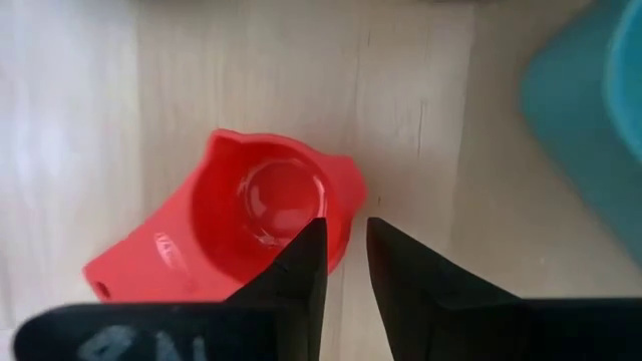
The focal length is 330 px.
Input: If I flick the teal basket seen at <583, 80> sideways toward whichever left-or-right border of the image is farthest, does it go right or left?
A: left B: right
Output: A
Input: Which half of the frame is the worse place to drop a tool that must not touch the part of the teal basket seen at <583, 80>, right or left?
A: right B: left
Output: A
